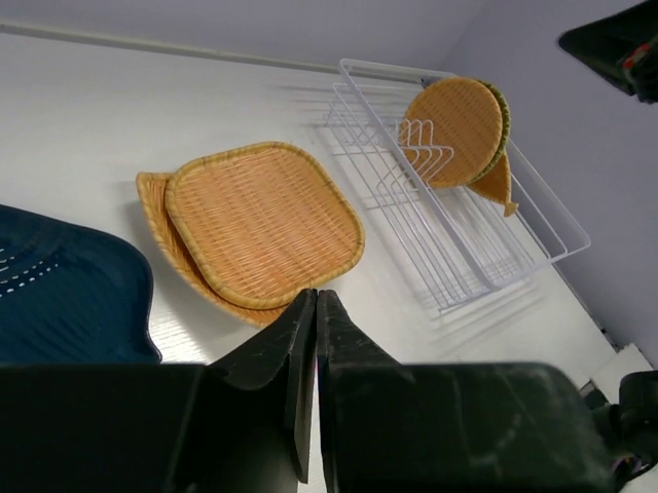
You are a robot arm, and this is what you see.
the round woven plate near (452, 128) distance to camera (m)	0.639
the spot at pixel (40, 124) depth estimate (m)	0.437
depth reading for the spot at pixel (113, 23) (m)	0.569
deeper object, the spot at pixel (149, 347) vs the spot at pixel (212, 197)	spot at pixel (212, 197)
